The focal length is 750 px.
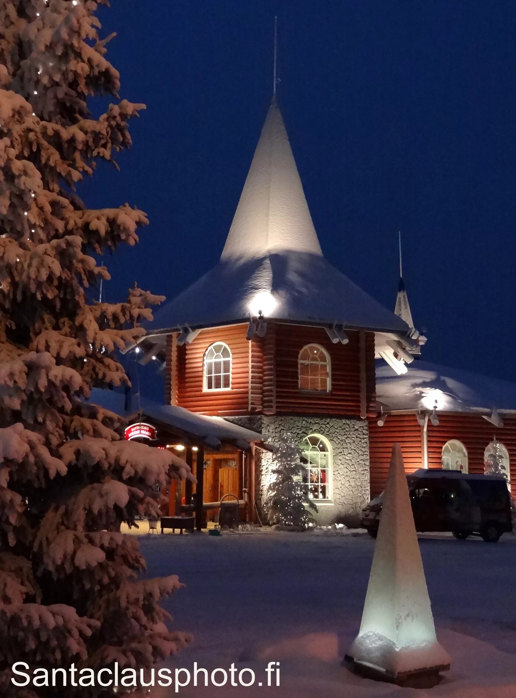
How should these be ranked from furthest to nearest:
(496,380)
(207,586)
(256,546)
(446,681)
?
(496,380), (256,546), (207,586), (446,681)

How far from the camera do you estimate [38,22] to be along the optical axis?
15.3ft

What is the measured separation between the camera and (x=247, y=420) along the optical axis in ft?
77.2

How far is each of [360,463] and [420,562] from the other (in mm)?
18576

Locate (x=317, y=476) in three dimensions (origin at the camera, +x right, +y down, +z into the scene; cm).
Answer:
(188, 405, 2370)

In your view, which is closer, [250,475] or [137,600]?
[137,600]

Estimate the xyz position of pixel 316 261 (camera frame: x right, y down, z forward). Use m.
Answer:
(2.11, -3.15, 26.72)

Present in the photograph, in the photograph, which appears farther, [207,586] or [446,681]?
[207,586]

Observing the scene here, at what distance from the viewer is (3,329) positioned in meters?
4.57

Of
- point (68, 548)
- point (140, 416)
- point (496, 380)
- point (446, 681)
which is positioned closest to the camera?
point (68, 548)

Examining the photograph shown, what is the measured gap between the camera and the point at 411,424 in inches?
1021

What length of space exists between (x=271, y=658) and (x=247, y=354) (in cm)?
1736

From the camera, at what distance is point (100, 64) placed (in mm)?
4805

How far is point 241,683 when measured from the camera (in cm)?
571

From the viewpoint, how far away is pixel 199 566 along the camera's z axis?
13.0 meters

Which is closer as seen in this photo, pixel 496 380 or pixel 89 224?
pixel 89 224

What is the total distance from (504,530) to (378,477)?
239 inches

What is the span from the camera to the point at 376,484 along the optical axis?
26.6 meters

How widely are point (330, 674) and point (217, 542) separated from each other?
1205 centimetres

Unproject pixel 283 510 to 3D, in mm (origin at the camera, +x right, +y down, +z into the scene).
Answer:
(765, 4744, 21953)

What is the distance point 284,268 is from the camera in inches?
990

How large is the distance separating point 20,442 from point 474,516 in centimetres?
1907

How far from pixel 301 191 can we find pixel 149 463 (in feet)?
80.3
